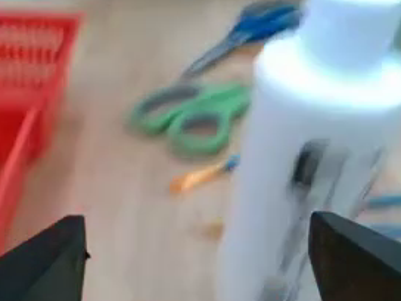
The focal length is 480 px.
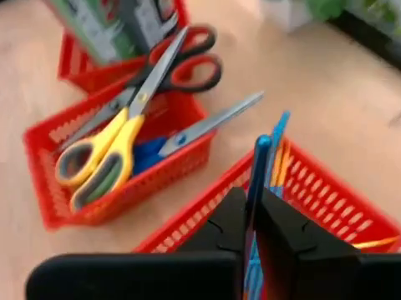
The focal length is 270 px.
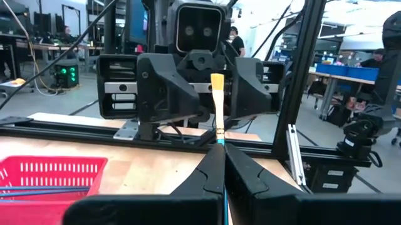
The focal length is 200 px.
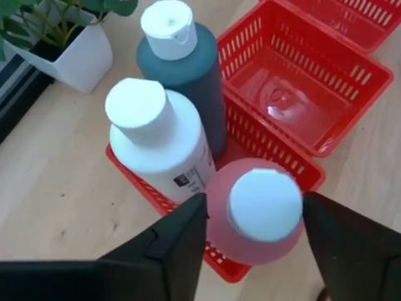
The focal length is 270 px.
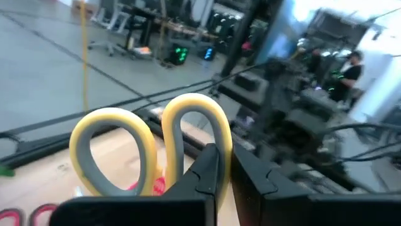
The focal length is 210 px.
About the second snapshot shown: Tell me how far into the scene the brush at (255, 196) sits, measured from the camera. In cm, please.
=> Around 8.9 centimetres.
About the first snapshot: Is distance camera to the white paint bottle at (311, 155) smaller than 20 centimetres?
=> yes
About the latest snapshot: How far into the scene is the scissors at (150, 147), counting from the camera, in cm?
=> I'd estimate 10.3 centimetres.
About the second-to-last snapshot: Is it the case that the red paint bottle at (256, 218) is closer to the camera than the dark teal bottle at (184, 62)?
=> yes
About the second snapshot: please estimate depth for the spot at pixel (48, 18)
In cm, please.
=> 47.4 centimetres or so.
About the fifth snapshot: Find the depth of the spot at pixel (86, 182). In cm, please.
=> Around 10.5 centimetres.
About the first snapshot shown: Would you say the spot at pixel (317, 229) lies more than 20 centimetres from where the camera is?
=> no
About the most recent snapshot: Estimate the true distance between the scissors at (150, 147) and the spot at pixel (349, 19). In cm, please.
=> My estimate is 553.5 centimetres.
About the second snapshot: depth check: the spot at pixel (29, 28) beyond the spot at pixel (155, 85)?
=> yes
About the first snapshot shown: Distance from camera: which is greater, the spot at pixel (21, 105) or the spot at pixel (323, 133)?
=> The spot at pixel (21, 105) lies farther out.
